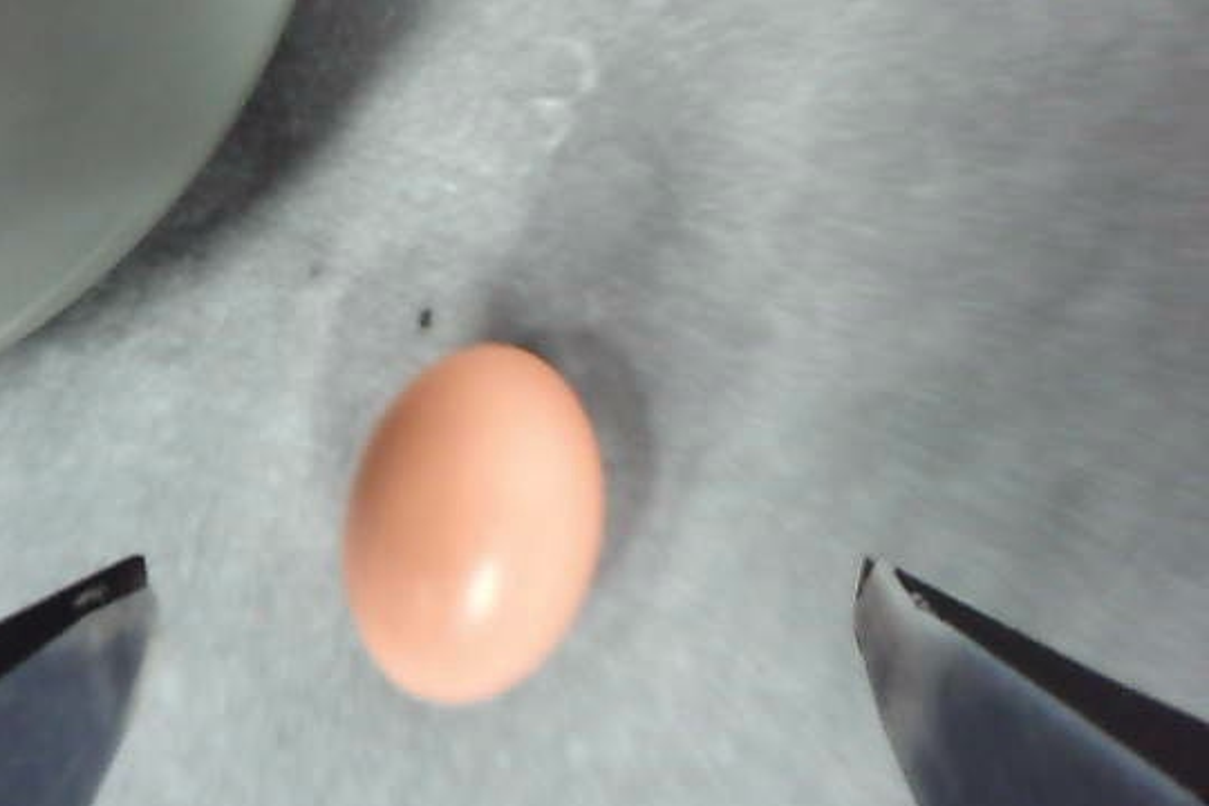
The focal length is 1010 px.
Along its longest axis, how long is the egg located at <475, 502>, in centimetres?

around 5.9 cm

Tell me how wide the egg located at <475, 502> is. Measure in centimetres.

4.2 cm

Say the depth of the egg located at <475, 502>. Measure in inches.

I'd estimate 6.2 in.

